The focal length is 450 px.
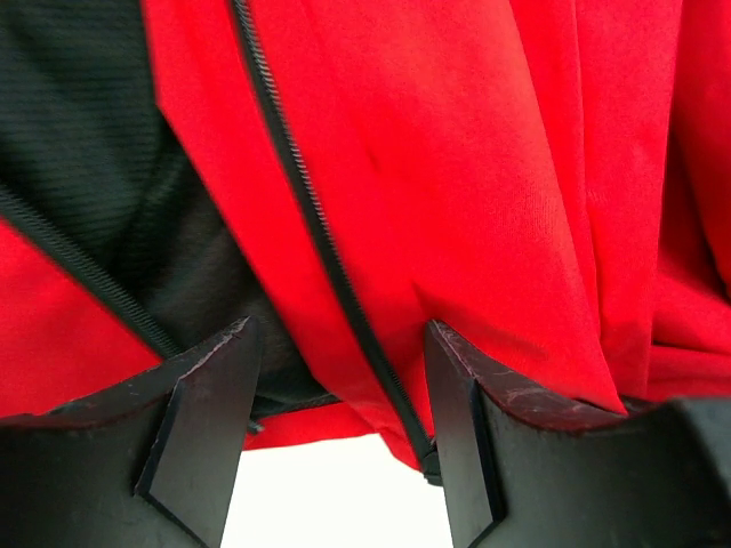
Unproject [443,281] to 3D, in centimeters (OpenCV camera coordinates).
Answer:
(2.7, 0.1, 13.8)

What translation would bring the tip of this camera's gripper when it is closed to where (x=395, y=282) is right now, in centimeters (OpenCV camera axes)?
(1.8, -1.5, -0.8)

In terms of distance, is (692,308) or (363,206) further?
(692,308)

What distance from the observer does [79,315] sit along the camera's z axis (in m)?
0.142

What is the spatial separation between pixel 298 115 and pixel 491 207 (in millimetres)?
57

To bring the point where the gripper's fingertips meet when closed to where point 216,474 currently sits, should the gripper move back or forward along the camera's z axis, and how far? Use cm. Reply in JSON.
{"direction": "back", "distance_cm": 4.4}

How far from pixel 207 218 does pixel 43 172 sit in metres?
0.046

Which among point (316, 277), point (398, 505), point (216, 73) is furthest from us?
point (398, 505)

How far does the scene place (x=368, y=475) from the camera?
0.794 ft

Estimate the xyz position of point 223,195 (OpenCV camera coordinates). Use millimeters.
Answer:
(-39, -24, 130)

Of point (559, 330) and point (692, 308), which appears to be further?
point (692, 308)

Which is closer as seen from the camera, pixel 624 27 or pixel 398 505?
pixel 624 27

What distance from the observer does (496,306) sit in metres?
0.137

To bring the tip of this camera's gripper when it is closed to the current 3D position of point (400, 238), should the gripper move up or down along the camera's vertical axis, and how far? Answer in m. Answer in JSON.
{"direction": "up", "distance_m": 0.029}

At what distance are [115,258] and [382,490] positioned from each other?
0.184 meters

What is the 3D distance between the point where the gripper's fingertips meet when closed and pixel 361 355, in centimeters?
1.4

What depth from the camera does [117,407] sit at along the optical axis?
76 mm

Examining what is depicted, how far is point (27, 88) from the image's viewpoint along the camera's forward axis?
4.67 inches

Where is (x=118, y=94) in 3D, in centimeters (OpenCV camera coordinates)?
(-6.7, -5.2, 12.6)

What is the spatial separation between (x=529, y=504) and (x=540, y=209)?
0.083 m

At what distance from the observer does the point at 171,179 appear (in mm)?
140

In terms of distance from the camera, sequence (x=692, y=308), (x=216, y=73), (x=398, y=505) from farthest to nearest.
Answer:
(x=398, y=505), (x=692, y=308), (x=216, y=73)

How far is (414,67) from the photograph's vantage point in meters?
0.110

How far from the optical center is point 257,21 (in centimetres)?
10.6

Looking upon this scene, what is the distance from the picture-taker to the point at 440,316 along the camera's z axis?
0.480ft

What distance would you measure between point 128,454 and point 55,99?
105 mm

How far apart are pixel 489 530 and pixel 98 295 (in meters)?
0.125
